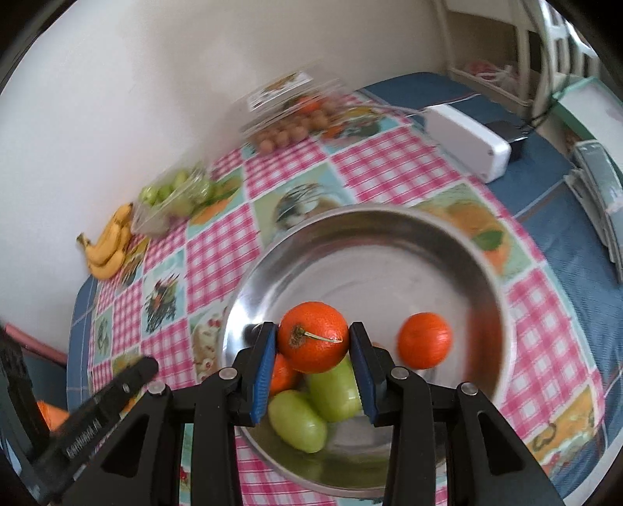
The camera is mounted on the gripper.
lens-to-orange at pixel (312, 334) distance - 4 inches
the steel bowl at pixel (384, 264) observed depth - 8 inches
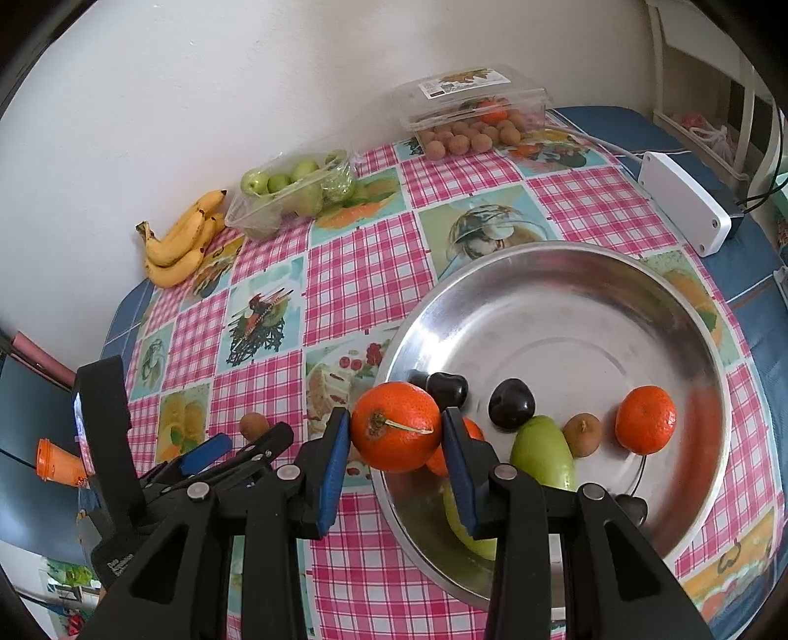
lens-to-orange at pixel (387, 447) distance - 4 inches
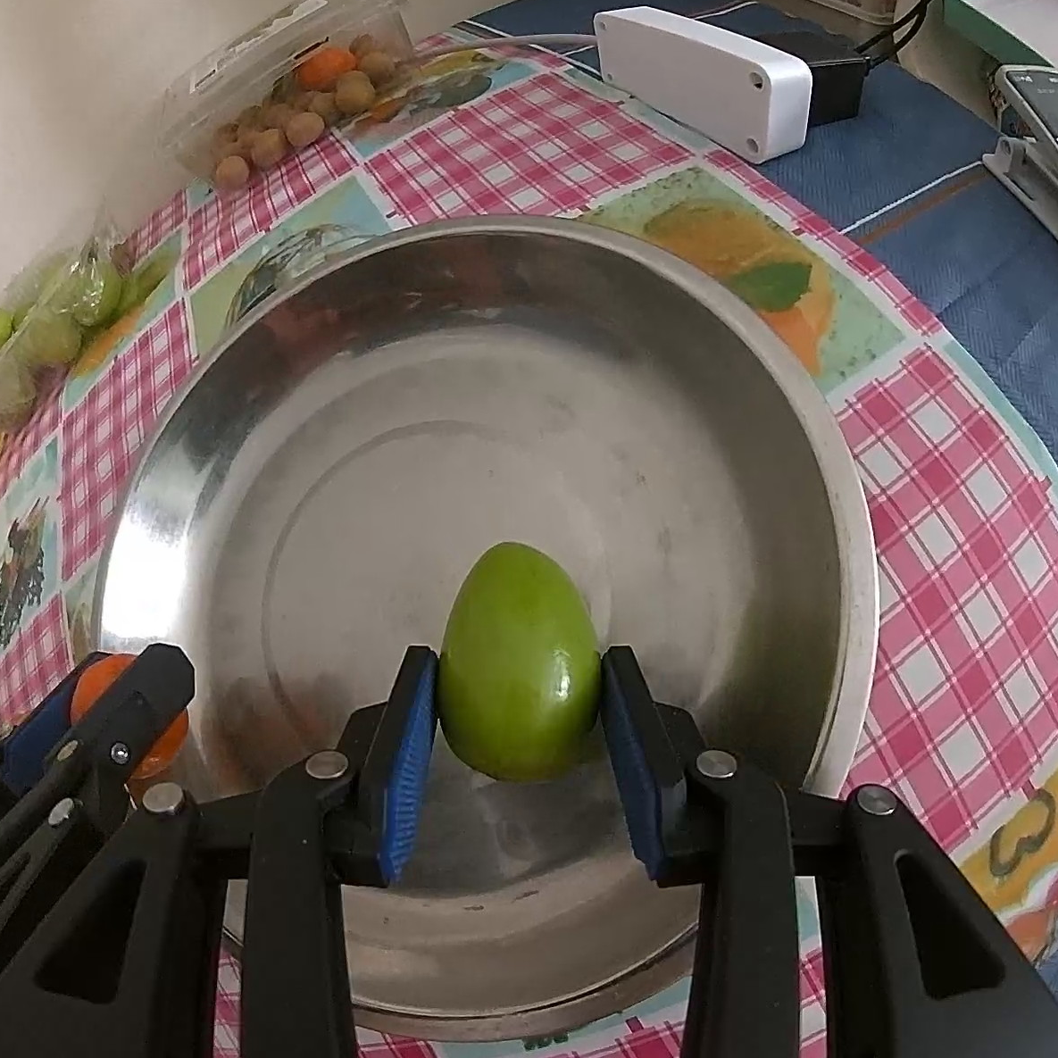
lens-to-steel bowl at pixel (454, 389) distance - 7 inches
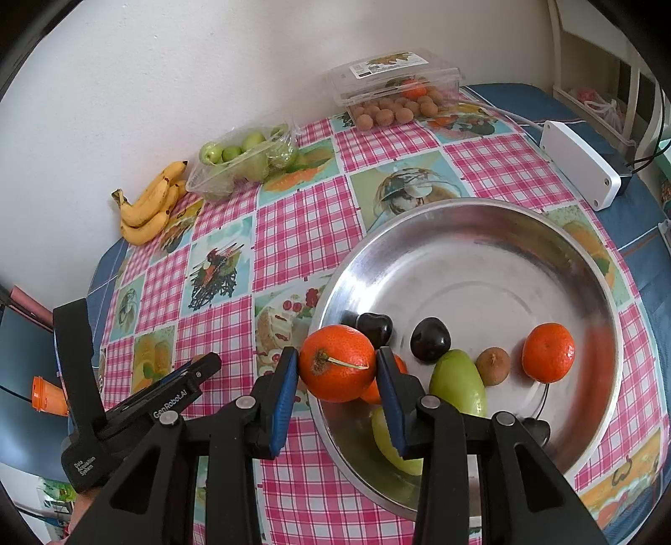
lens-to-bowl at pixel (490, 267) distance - 7 inches
